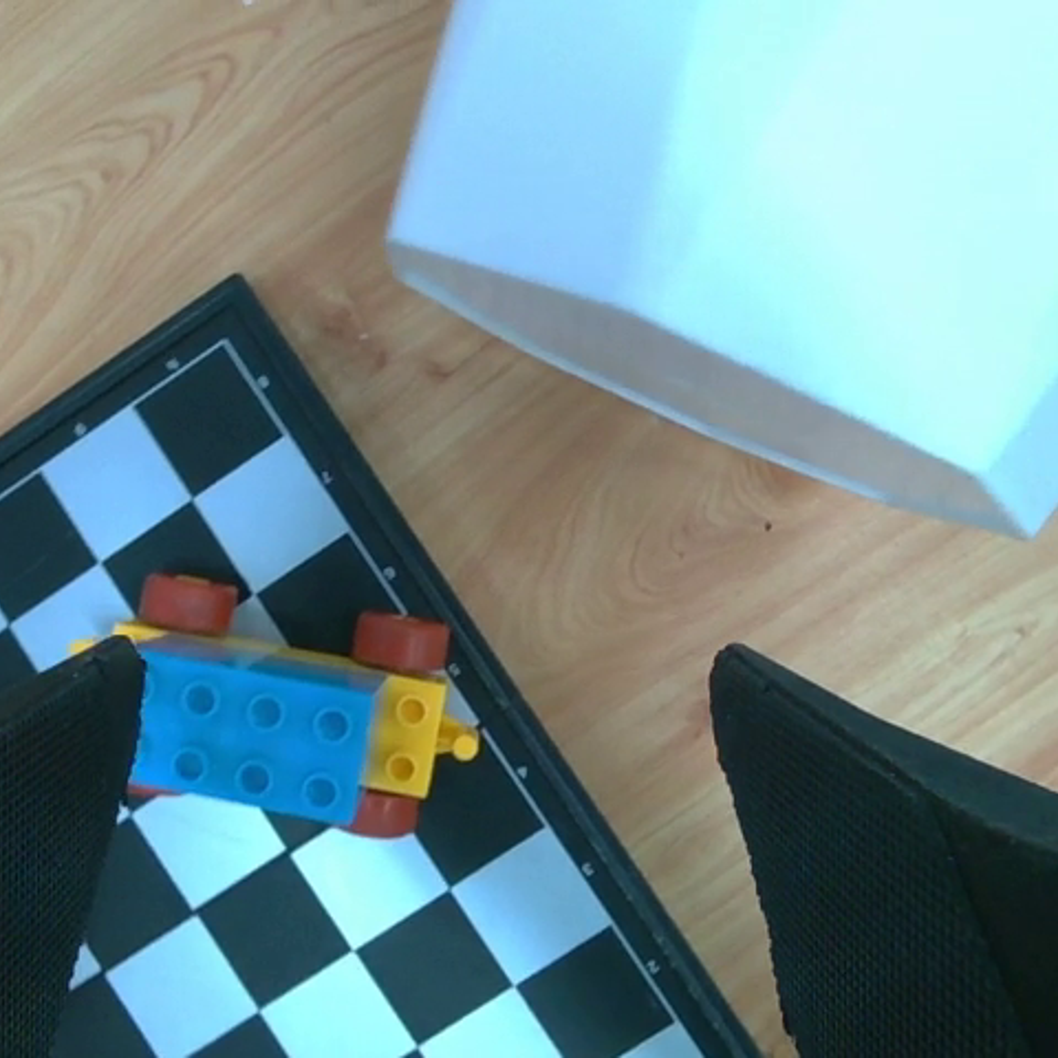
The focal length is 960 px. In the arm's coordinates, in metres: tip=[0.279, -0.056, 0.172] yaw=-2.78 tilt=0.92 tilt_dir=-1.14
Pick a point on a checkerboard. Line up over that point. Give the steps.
Checkerboard: pixel (289, 937)
Where the gripper would land: (467, 621)
Gap right in the image ≈ -0.053 m
Gap up in the image ≈ -0.099 m
Image right, in the arm's axes = (cos(yaw), sin(yaw)) = (cos(-2.78), sin(-2.78)) = (-0.935, -0.354)
Image up, in the arm's axes = (-sin(yaw), cos(yaw)) = (0.354, -0.935)
Move = gap right × image right + gap up × image up = -0.053 × (-0.935, -0.354) + (-0.099) × (0.354, -0.935) = (0.015, 0.111) m
Goal = tip + move = (0.279, -0.056) + (0.015, 0.111) = (0.294, 0.055) m
Distance to move = √(0.015² + 0.111²) = 0.112 m
Lined up to begin with (within 0.02 m)? 0.112 ≥ 0.02, so no
